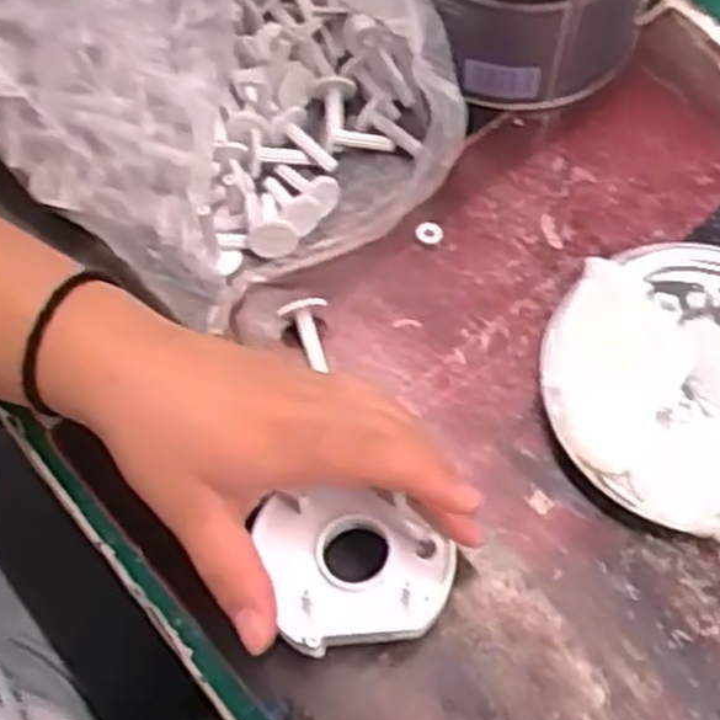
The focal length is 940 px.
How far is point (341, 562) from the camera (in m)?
0.332
